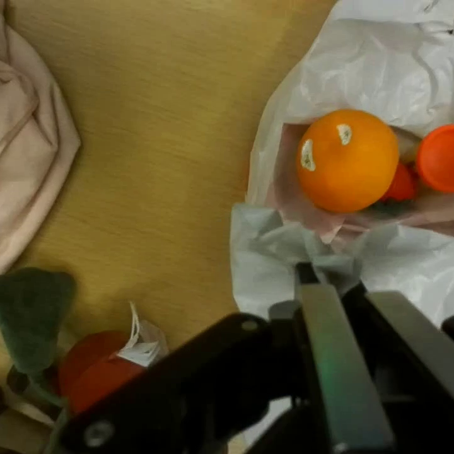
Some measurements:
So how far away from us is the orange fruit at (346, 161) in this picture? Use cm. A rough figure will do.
Approx. 32 cm.
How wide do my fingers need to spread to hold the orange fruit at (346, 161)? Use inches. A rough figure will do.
Approx. 3 in.
